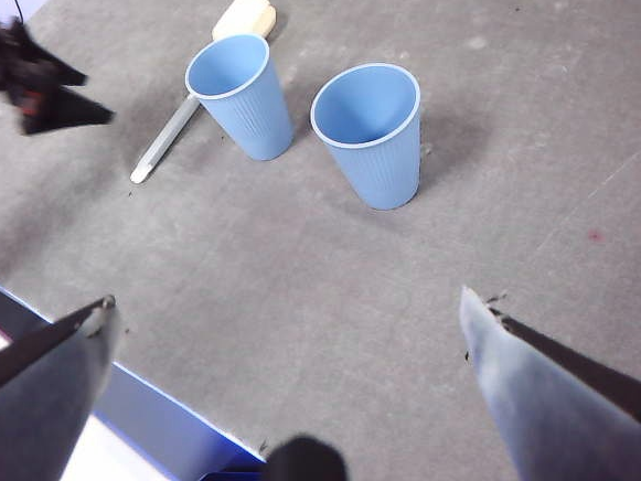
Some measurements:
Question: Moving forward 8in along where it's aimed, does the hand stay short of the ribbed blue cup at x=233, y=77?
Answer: Yes.

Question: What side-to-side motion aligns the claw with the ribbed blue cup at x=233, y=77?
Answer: Left by 6.1cm.

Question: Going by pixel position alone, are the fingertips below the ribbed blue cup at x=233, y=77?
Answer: Yes.

